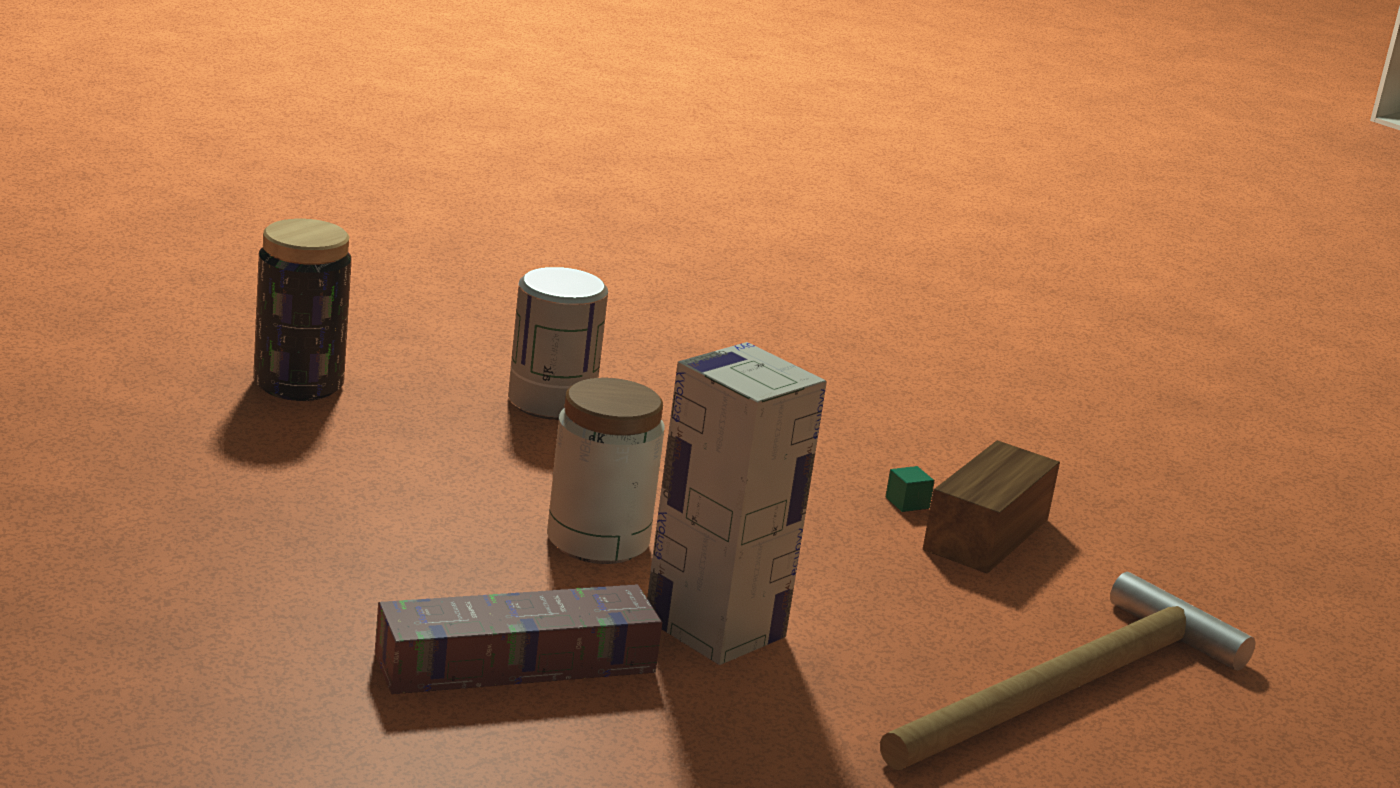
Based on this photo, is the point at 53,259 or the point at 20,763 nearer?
the point at 20,763

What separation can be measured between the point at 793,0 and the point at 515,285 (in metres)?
1.337

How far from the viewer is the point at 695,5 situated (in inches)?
124.74

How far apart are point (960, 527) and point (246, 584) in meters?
0.532

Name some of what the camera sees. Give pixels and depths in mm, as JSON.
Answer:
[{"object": "block", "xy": [909, 488], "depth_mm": 1718}, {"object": "jar", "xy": [606, 470], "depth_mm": 1549}]

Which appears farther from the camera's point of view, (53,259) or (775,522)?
(53,259)

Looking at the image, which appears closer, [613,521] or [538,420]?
[613,521]

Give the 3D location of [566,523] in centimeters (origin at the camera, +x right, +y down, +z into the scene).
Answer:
(-9.7, 9.4, 157.6)

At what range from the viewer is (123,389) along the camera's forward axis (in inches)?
69.12

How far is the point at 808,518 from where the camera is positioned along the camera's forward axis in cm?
169.5

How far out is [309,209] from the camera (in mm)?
2190

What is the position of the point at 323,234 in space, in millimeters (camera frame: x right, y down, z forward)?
(-303, -128, 1751)

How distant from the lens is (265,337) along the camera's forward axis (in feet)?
5.764

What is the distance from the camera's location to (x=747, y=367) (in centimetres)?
144.5

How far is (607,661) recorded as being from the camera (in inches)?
56.65

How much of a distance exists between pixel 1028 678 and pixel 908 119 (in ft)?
4.611

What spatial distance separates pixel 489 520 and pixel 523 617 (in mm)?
214

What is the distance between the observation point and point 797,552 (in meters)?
1.492
